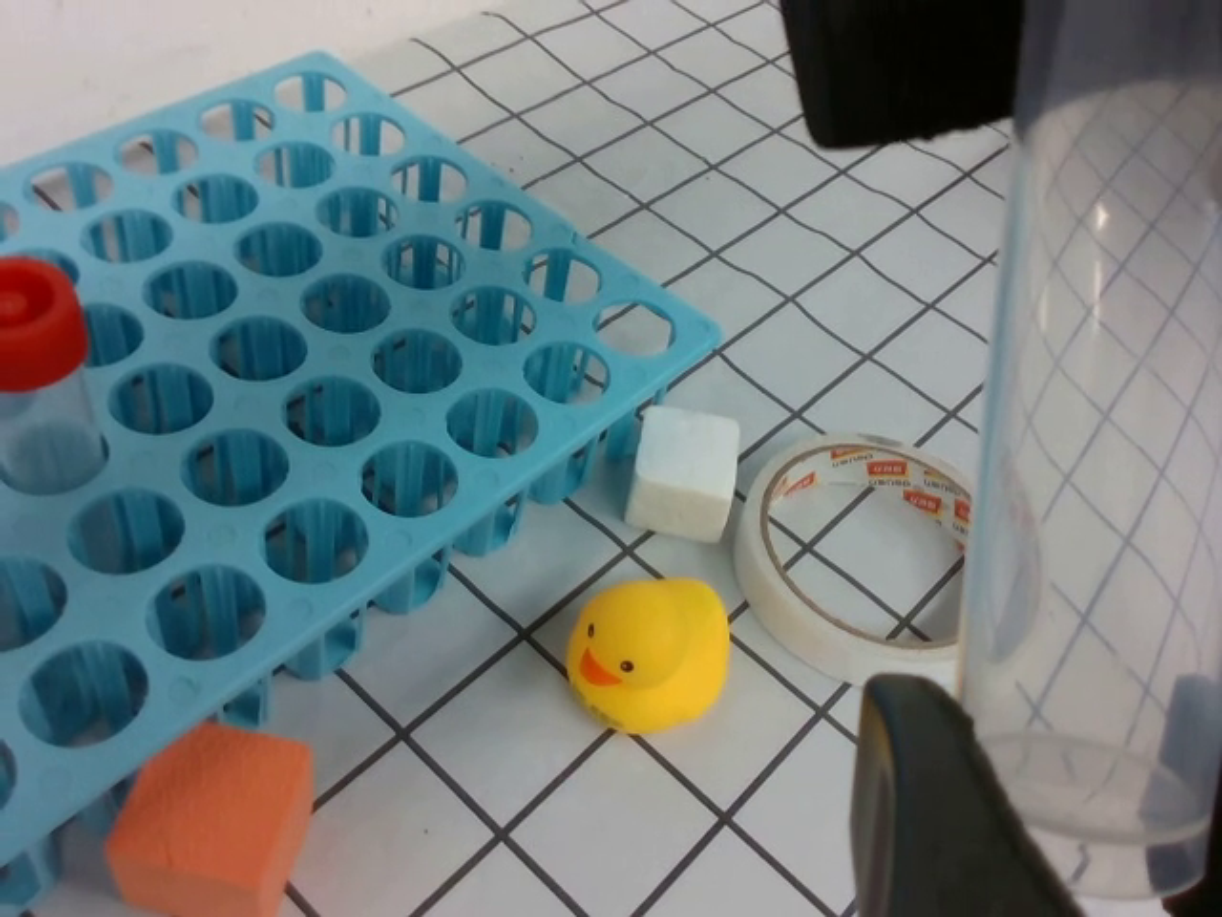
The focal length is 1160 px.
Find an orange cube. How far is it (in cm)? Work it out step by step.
Location: (205, 839)
Endpoints: (127, 803), (302, 843)
Size in the image = √((302 - 127)² + (843 - 803)²) = 180 px
Real size ≈ 4.3 cm
Depth = focal length × real size / size in the image = 1160 × 4.3 / 180 = 27.7 cm
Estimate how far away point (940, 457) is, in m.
0.423
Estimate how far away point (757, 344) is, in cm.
45.3
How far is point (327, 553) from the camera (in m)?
0.311
